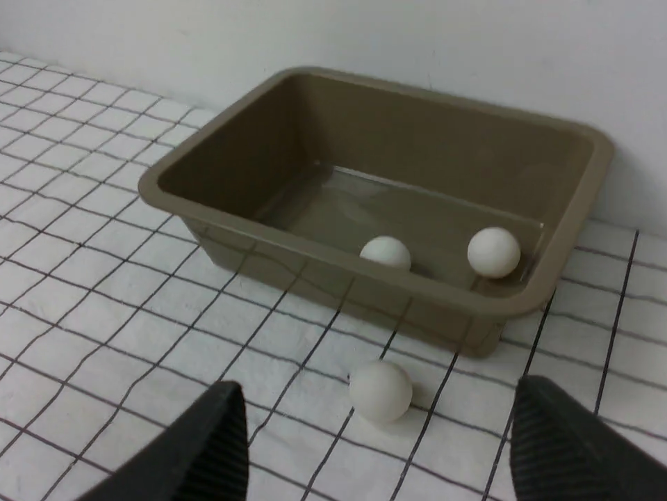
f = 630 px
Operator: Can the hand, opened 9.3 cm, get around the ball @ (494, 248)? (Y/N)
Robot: Y.
